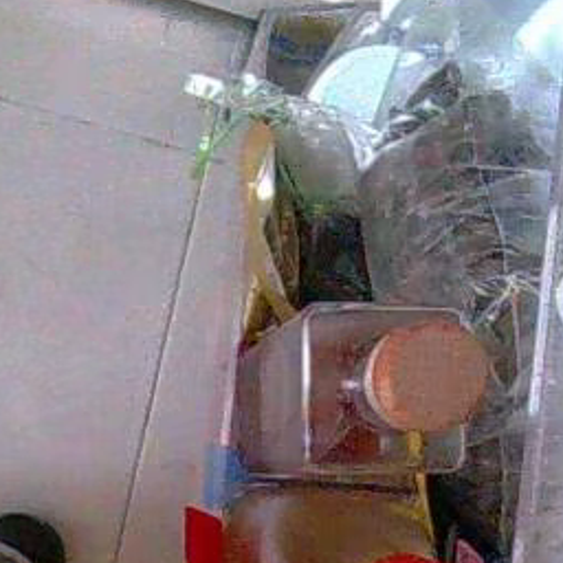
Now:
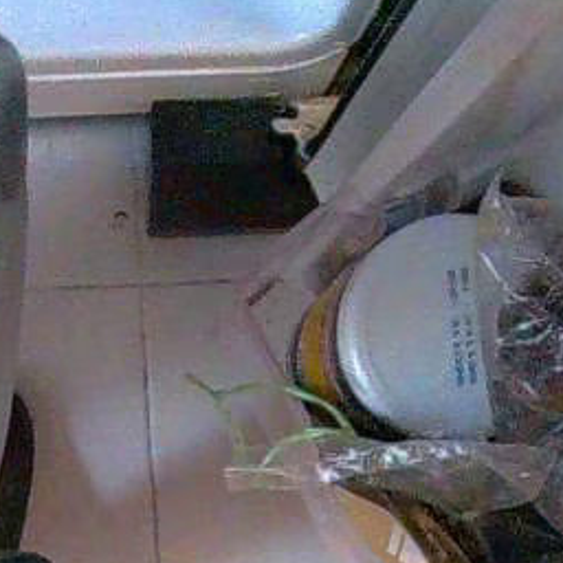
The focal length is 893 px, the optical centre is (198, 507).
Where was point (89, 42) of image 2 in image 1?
out of view
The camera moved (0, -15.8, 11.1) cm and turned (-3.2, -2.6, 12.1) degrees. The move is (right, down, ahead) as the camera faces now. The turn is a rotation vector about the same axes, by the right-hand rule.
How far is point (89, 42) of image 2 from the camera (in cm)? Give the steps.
Same point in image 1: out of view, so can't triangulate
Estimated depth: about 49.7 cm
